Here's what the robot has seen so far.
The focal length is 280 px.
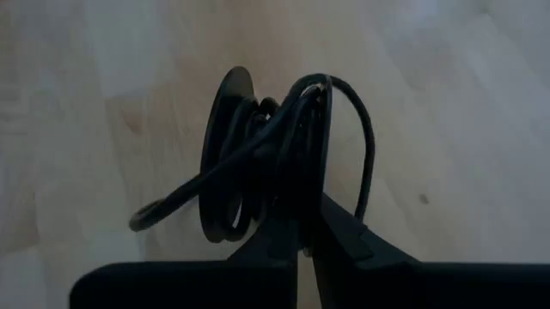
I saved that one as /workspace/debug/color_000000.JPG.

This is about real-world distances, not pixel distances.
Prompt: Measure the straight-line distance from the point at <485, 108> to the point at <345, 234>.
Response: 15.5 cm

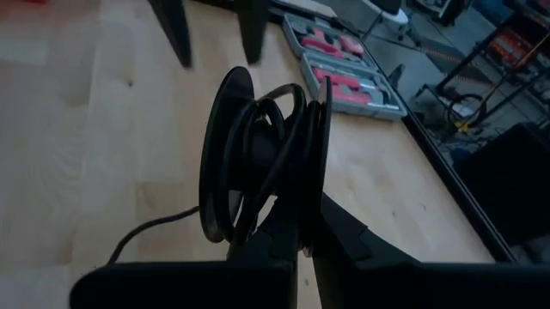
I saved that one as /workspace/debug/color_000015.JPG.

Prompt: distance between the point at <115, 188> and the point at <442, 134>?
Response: 258.8 cm

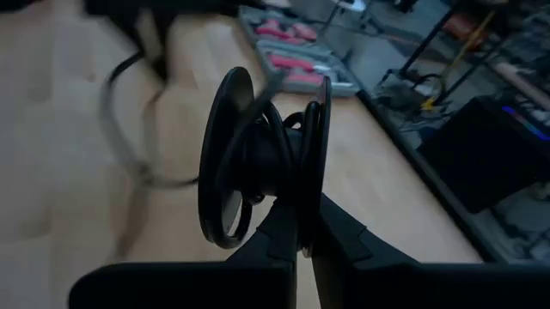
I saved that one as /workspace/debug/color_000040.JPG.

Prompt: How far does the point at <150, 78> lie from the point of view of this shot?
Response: 37.9 cm

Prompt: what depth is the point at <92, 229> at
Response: 23.5 cm

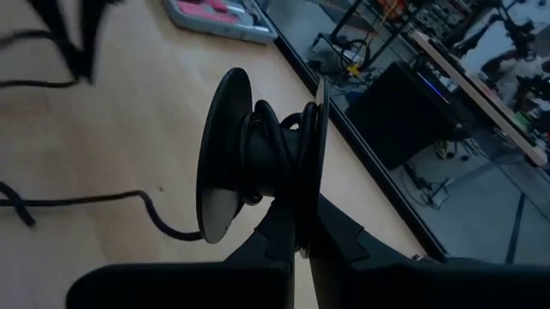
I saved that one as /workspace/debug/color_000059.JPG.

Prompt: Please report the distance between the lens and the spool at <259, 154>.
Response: 11.1 cm

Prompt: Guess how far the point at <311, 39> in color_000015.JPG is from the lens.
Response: 54.4 cm

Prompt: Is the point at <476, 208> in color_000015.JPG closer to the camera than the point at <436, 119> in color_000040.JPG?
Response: Yes

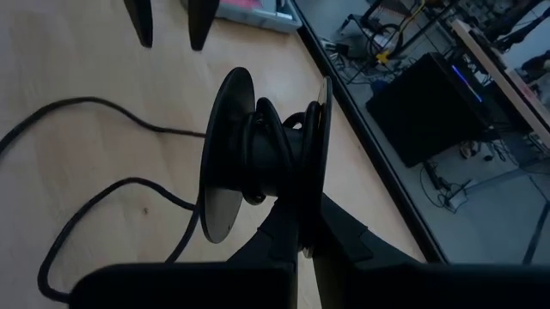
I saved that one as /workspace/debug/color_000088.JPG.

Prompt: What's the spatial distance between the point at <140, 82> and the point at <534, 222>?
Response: 400.5 cm

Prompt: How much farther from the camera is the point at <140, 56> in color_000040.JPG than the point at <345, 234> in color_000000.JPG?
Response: 14.8 cm

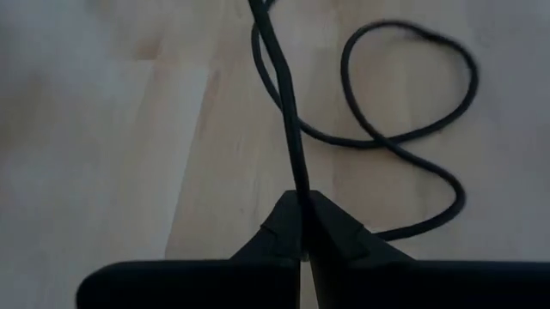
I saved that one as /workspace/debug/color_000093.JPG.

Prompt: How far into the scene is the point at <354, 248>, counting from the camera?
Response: 6.3 cm

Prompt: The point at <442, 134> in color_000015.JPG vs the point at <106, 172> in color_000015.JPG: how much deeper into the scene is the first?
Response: 207.9 cm

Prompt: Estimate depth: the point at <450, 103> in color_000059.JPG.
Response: 205.9 cm

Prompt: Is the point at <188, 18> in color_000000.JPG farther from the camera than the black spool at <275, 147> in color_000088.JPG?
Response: Yes

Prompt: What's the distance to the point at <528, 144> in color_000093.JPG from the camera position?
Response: 14.2 cm

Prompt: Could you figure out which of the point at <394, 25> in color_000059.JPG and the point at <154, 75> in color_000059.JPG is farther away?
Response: The point at <394, 25> in color_000059.JPG

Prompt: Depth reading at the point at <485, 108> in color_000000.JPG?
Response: 16.8 cm

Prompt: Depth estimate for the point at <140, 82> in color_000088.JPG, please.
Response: 27.3 cm

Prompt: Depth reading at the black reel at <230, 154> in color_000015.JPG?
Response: 10.1 cm

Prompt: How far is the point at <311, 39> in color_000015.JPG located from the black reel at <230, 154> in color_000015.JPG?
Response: 50.5 cm

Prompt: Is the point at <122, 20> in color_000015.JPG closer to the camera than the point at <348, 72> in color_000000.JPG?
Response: No

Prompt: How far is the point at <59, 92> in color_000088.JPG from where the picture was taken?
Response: 22.7 cm

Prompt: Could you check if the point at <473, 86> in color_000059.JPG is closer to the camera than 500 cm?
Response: Yes

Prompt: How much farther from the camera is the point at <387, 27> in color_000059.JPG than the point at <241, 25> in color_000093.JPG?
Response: 255.9 cm

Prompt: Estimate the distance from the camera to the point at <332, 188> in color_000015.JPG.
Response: 35.4 cm

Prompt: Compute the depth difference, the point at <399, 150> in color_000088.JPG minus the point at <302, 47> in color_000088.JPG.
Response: 161.9 cm

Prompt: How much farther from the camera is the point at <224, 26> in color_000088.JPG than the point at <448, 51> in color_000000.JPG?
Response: 20.9 cm

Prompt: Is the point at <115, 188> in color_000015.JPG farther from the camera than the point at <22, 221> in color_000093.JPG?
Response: Yes

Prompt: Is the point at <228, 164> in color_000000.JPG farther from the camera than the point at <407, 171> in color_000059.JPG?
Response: No

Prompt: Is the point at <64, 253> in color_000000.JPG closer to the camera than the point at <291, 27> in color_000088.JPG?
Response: Yes

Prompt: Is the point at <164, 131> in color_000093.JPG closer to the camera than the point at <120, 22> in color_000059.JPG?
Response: Yes

